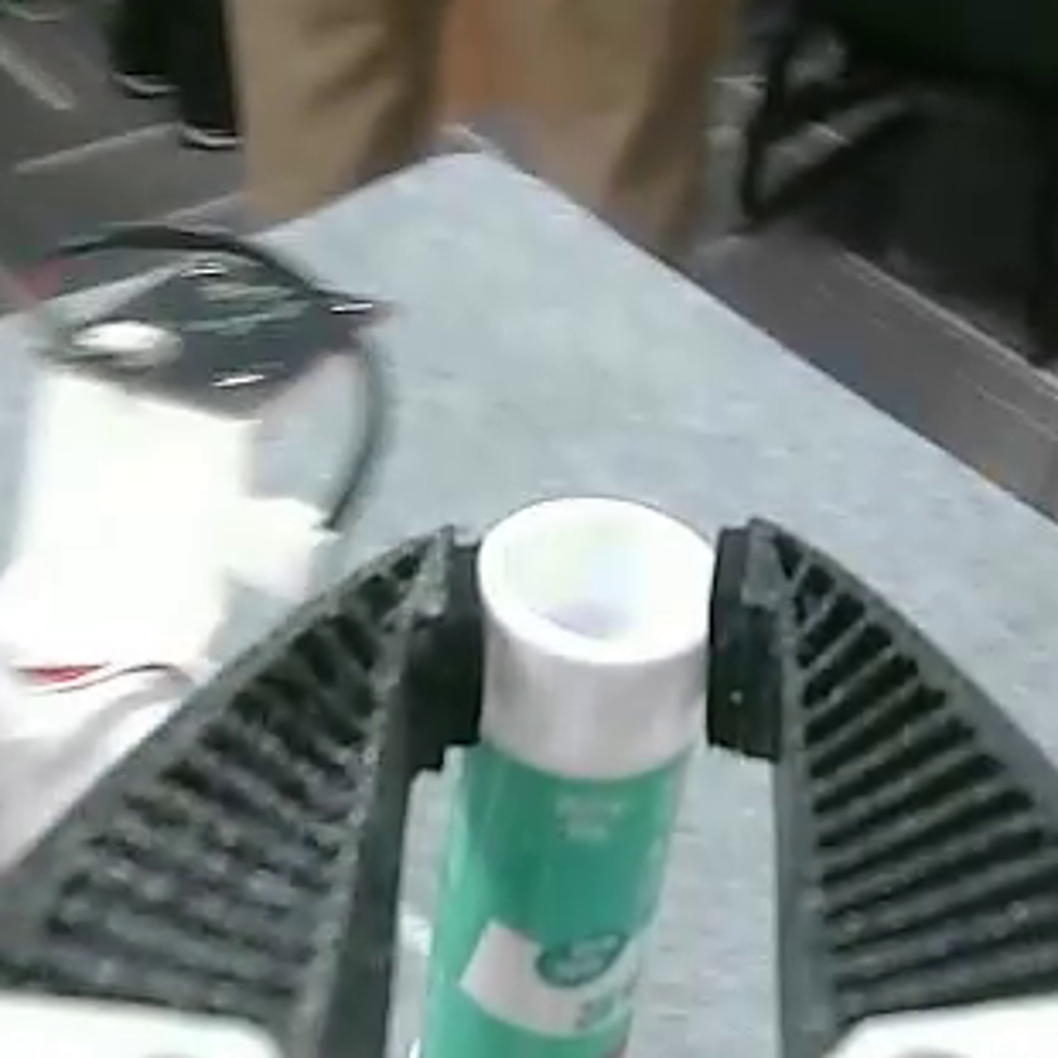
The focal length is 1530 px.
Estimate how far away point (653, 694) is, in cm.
12.5
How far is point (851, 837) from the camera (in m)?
0.096
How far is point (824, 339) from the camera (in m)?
1.688
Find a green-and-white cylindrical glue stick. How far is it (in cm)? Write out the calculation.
Pixel: (564, 824)
Endpoints: (449, 811), (669, 840)
Size in pixels = sqrt((669 - 449)^2 + (840 - 811)^2) = 222 px
Actual size ≈ 2.0 cm
Depth = focal length * actual size / size in pixels = 1530 * 2.0 / 222 = 13.8 cm
